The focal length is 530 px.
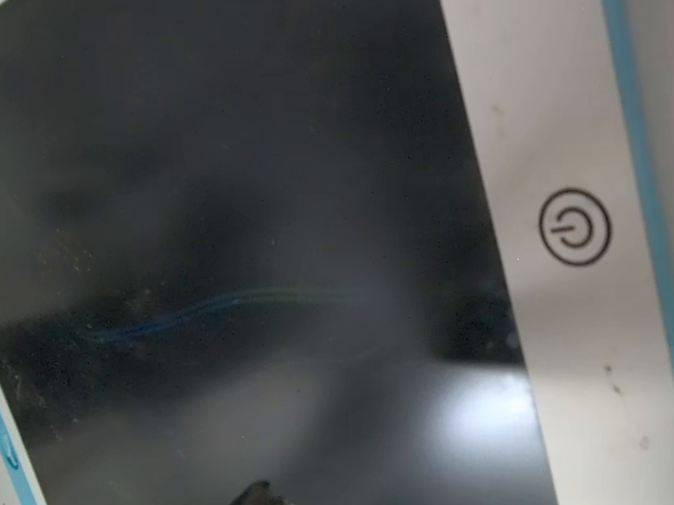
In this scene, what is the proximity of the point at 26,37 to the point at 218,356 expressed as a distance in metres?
0.099

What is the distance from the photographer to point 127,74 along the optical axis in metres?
0.152

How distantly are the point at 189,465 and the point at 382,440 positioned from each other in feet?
0.266

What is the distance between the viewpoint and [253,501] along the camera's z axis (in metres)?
0.096

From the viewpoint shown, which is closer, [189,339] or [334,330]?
[334,330]

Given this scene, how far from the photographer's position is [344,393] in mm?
135

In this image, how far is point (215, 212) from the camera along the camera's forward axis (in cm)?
14.6

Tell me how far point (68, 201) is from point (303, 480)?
105 millimetres

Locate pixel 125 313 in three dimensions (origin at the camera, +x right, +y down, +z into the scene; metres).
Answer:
(-0.059, 0.016, 0.186)

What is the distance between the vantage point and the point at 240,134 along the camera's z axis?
5.21 inches

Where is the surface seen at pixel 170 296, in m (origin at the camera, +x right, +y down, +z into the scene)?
(-0.043, 0.011, 0.169)

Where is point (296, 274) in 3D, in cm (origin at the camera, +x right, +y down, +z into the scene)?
(-0.8, 0.4, 13.4)

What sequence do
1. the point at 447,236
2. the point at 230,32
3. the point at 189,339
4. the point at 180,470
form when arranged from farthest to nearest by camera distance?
the point at 180,470, the point at 189,339, the point at 230,32, the point at 447,236

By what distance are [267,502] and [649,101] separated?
0.087 m

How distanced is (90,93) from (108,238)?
3.9cm

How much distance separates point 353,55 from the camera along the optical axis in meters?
0.106

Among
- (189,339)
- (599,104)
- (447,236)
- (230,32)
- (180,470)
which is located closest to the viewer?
(599,104)

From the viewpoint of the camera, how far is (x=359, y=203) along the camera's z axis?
4.54 inches

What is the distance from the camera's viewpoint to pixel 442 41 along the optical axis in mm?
92

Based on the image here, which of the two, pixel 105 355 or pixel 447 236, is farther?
pixel 105 355

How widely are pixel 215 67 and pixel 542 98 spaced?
0.078 metres

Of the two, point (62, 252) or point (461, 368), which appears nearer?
point (461, 368)

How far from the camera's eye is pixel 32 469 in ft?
0.872
